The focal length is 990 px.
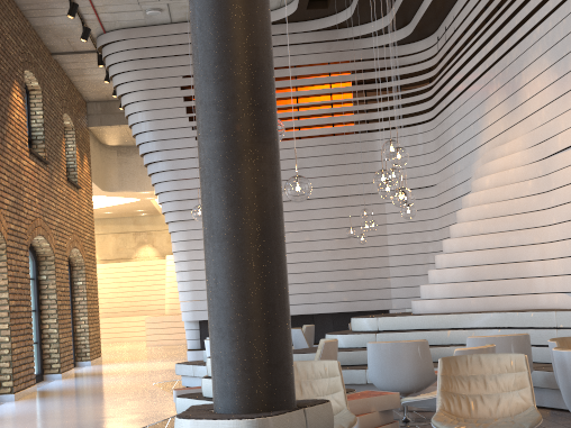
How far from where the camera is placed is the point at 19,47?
15753 millimetres

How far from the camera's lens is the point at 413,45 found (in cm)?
1708

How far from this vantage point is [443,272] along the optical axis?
11.9 m

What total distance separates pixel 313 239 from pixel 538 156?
6686 mm

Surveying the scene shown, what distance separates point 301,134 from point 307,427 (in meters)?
13.0

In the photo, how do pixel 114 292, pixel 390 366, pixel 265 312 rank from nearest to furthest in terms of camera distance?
pixel 265 312, pixel 390 366, pixel 114 292

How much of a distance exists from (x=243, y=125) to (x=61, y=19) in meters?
13.2

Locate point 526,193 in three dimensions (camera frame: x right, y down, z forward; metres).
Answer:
(2.67, -0.22, 11.14)

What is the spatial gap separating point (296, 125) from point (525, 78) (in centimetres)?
642

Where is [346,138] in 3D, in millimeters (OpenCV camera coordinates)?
(1038, -1281, 17045)

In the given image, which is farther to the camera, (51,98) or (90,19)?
(51,98)

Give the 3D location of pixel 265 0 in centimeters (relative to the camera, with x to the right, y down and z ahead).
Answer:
(-9, -97, 456)

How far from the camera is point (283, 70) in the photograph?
56.9 ft

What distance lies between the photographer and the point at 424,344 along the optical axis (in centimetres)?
886

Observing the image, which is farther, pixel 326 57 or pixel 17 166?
pixel 326 57

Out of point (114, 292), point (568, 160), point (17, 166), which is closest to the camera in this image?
point (568, 160)

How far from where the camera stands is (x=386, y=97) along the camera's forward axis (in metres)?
17.1

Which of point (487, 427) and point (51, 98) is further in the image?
point (51, 98)

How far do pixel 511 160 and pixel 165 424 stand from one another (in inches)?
196

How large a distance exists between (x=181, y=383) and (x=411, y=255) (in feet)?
14.5

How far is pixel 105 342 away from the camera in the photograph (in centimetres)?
3509

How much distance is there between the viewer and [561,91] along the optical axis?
10144mm

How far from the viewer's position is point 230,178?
4.38m
